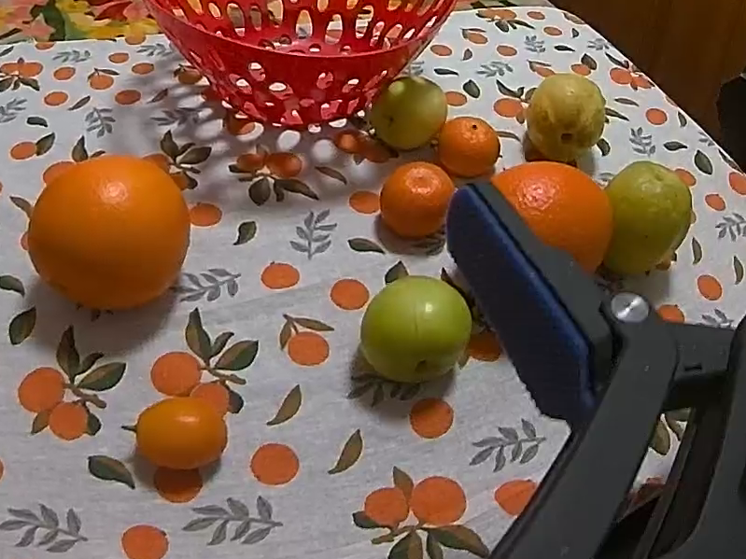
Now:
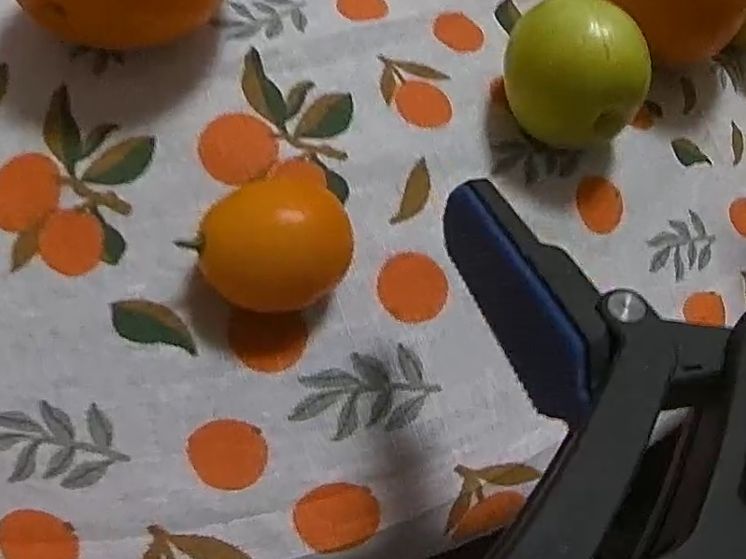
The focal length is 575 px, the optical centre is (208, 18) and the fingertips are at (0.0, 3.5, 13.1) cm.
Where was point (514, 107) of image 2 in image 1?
[365, 355]
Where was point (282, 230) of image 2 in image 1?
[181, 426]
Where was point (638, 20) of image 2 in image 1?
[466, 295]
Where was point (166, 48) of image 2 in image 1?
[137, 308]
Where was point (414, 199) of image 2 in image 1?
[287, 411]
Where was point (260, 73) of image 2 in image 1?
[198, 325]
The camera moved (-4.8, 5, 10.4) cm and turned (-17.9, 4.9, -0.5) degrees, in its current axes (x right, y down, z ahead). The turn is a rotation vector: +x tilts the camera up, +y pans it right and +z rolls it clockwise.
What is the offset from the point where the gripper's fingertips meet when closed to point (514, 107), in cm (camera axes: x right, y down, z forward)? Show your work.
In image 1: (365, 355)
Lens distortion: large, but it mostly cancels out here
Corrected for the turn = (365, 355) rotated by (17.9, -4.9, 0.5) degrees = (296, 142)
Disparity in x = 296 - 514 = -218 px
Pixels from centre = 296 - 208 = 88 px
Depth = (focal length × move right - pixels from centre × move ahead) / disparity = (575 × (-4.8) - 88 × 10.4) / (-218) = (-2760 - 915.2) / (-218) = -3675.2 / (-218) = 16.9 cm
Right of the camera ≈ 10.1 cm
Down from the camera ≈ 2.9 cm
Offset = (right, down, depth) - fingertips = (10.1, 2.9, 16.9) - (0.0, 3.5, 13.1) = (10.1, -0.6, 3.8) cm
Would the fingertips close on that exact spot? no
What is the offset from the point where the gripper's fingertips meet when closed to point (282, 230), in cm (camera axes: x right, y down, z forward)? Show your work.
In image 1: (181, 426)
Lens distortion: too large to triangulate
Estimated depth ≈ 12.3 cm
Right of the camera ≈ 1.7 cm
Down from the camera ≈ 4.8 cm
Offset = (right, down, depth) - fingertips = (1.7, 4.8, 12.3) - (0.0, 3.5, 13.1) = (1.7, 1.3, -0.8) cm
Would the fingertips close on that exact spot? maybe
